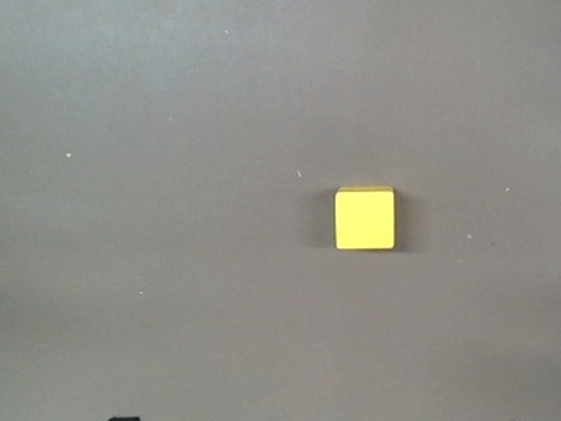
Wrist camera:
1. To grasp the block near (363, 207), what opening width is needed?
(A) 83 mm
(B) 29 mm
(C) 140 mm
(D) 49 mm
D
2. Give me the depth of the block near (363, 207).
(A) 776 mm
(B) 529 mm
B
